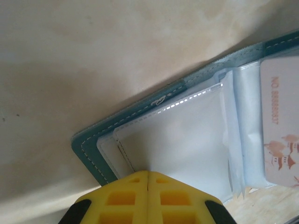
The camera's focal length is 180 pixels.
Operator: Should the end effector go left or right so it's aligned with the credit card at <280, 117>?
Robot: right
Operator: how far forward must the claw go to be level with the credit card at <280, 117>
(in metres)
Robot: 0.006
